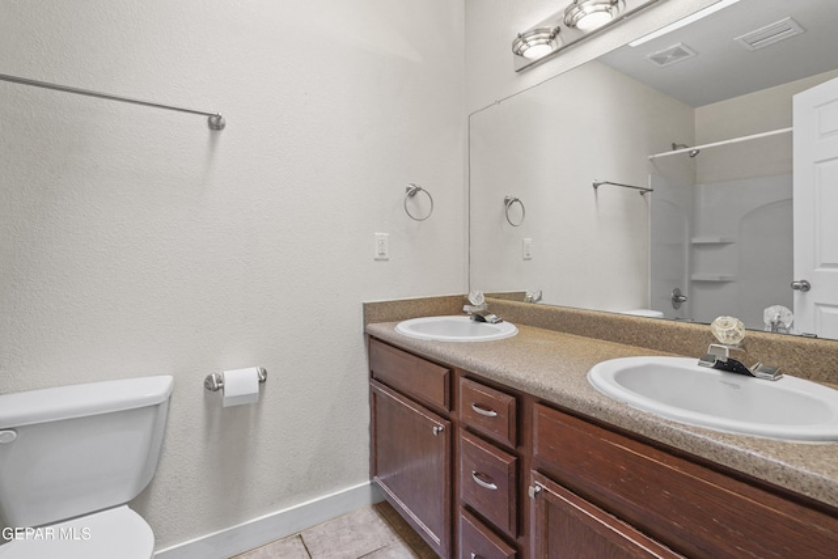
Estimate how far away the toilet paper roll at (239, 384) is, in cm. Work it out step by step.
Edge pixels: (241, 368), (241, 405)
Actual span ~ 12.9 cm
Apparent span = 405 - 368 = 37 px
Focal length ~ 390 px
Distance from the camera = focal length * actual span / apparent span = 390 * 12.9 / 37 = 136.0 cm
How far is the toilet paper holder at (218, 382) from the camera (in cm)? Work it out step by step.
Edge pixels: (203, 383), (267, 375)
Actual span ~ 22.5 cm
Apparent span = sqrt((267 - 203)**2 + (383 - 375)**2) = 64 px
Distance from the camera = focal length * actual span / apparent span = 390 * 22.5 / 64 = 137.1 cm
